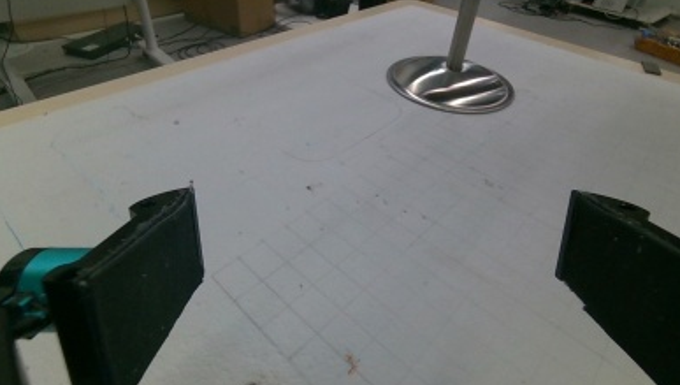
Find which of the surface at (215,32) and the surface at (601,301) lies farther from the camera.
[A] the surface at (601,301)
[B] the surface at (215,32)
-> B
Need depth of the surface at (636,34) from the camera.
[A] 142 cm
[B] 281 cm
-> B
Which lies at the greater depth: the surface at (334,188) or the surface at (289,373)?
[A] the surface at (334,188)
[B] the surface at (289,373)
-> A
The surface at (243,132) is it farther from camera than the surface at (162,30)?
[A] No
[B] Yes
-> A
